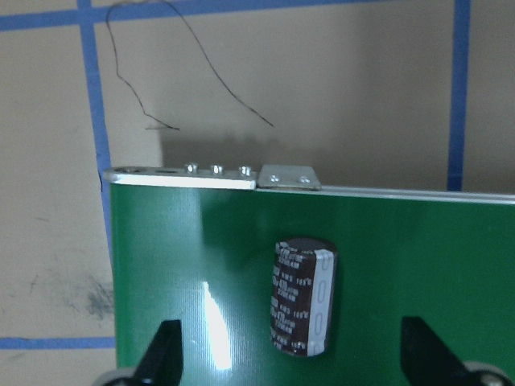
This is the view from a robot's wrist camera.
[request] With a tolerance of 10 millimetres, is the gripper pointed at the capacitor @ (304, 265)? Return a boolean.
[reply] False
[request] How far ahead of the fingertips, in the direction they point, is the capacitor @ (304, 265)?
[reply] 30 millimetres
